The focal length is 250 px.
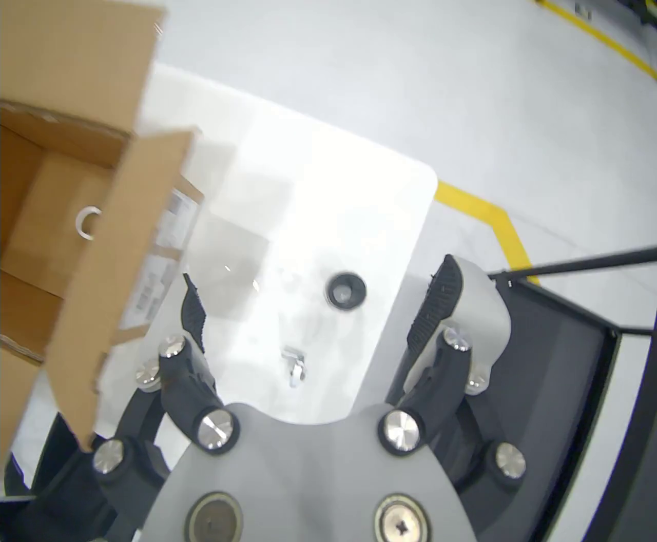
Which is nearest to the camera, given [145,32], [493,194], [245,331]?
[145,32]

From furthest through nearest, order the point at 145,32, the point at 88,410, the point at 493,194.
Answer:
1. the point at 493,194
2. the point at 145,32
3. the point at 88,410

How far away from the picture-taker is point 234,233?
38.1 cm

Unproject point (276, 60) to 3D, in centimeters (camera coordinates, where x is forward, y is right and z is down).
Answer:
(109.3, -19.3, -93.2)

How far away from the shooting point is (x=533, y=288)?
58.7 centimetres

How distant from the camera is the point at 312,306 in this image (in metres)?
0.374

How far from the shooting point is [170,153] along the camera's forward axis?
182 mm

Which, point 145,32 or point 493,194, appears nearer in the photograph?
point 145,32

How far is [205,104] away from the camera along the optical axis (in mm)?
398

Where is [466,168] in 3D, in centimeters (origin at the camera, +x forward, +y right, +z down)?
(105.5, 66.3, -41.8)

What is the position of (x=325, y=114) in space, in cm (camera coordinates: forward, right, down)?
(107.4, 3.2, -65.5)

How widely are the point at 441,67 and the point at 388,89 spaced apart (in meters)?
0.307

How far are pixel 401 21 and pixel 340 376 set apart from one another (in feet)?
5.336

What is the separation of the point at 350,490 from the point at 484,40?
5.974 feet

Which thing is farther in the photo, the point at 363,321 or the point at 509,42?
the point at 509,42

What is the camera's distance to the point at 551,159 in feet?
3.504

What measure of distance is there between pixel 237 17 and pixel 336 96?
0.649m

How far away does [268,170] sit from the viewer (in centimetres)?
38.9

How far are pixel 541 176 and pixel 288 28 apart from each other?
4.550ft

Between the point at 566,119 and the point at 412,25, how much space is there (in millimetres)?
906

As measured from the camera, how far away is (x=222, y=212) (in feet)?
1.255

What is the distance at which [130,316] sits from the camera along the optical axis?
300mm

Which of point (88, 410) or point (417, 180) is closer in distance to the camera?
point (88, 410)
